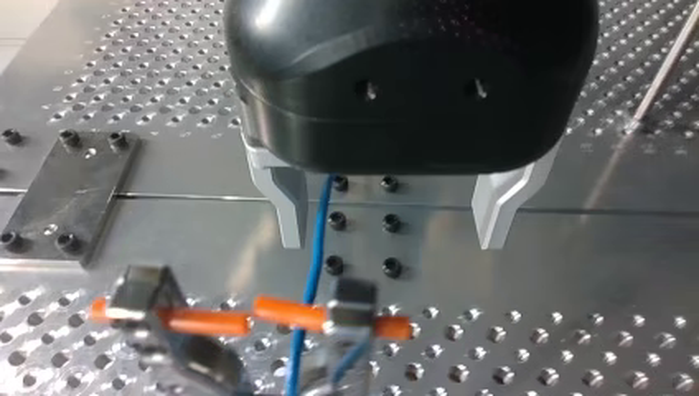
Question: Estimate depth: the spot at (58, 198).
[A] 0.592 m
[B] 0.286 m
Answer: B

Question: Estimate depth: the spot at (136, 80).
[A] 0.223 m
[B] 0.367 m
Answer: B

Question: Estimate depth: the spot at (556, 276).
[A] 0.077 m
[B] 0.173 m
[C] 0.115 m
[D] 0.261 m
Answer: D

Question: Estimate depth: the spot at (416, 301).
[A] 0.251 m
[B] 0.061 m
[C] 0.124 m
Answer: A

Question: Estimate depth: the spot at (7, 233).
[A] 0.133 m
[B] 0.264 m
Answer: B

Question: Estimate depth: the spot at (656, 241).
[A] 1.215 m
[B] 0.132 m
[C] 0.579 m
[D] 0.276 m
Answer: D

